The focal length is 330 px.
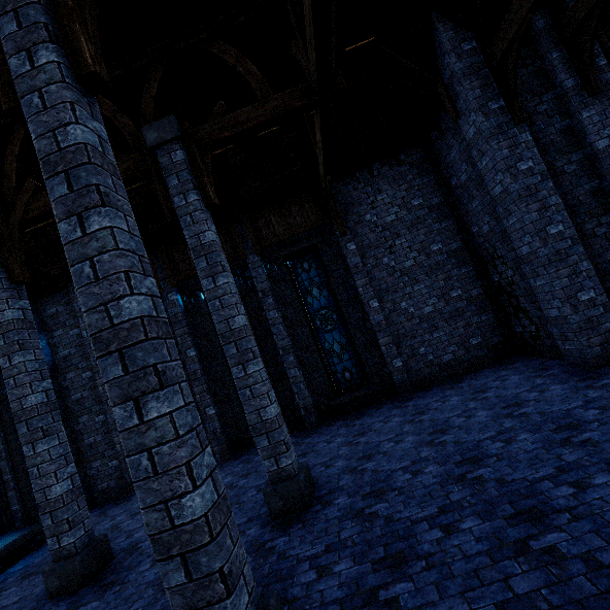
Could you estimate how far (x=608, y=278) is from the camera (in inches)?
272

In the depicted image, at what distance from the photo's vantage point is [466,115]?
760 centimetres

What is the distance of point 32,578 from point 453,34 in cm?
1456

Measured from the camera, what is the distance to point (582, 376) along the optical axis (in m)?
6.42

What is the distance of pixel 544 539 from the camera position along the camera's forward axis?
3045 millimetres

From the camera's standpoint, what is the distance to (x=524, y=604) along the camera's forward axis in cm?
253

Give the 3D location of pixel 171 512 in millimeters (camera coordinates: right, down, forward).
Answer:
(-1016, 1582, 2501)

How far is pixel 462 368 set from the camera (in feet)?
32.4

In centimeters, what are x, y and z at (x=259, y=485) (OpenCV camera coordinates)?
(-99, 390, 707)

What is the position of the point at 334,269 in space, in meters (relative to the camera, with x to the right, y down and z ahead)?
(0.95, -1.15, 10.69)

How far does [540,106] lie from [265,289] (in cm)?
825

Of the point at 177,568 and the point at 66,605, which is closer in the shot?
the point at 177,568

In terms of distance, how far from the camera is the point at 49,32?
3.04m

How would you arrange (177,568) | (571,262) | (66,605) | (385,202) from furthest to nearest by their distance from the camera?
(385,202) → (571,262) → (66,605) → (177,568)

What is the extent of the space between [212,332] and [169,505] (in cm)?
861

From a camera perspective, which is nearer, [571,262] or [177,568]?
[177,568]

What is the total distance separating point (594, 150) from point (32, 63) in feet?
31.1

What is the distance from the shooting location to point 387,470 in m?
5.57

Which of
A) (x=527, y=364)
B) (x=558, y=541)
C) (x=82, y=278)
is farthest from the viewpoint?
(x=527, y=364)

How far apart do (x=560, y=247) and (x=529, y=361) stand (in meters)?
3.38

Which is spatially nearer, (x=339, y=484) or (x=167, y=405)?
(x=167, y=405)

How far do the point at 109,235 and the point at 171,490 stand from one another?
212 centimetres

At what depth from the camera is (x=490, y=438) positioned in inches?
210
